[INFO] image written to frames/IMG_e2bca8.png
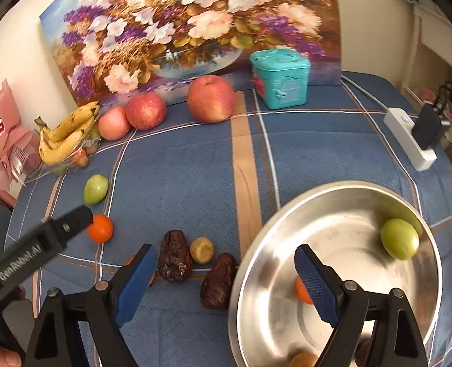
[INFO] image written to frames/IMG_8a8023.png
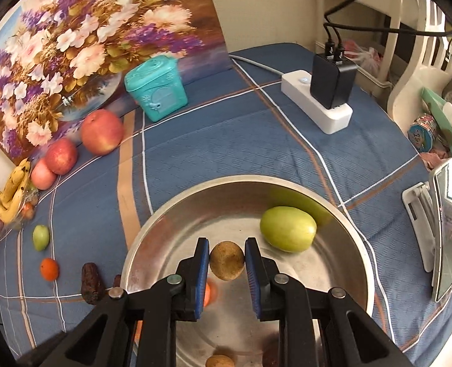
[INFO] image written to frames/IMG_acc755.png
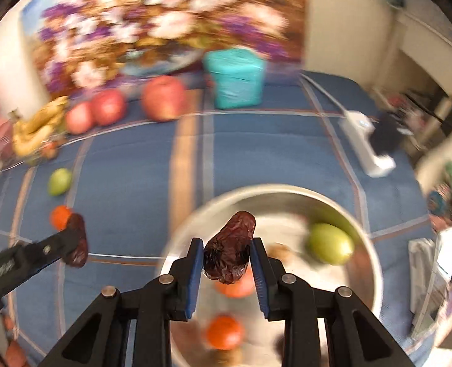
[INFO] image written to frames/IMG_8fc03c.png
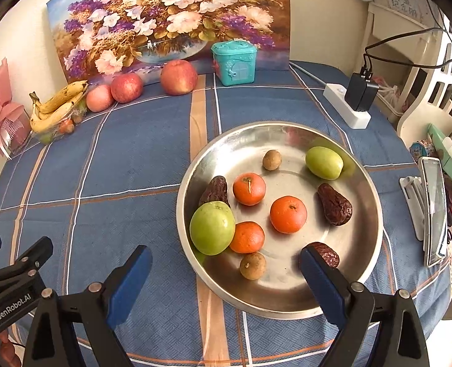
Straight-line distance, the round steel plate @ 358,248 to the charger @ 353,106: 0.251 m.
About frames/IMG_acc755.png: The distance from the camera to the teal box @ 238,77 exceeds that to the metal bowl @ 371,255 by 0.103 m.
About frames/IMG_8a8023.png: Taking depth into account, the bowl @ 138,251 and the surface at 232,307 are 0.106 m apart.
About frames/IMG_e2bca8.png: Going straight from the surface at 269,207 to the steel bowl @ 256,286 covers 0.085 m.
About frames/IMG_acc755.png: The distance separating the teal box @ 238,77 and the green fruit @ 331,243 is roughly 0.252 m.
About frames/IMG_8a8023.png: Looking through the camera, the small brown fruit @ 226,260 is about 0.119 m away.
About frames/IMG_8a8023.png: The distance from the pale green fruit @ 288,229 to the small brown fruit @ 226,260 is 0.058 m.
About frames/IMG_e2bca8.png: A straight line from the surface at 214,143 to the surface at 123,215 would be 0.164 m long.
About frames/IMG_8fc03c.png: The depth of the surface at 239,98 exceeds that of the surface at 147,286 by 0.152 m.
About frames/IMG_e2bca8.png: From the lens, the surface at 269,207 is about 0.202 m away.
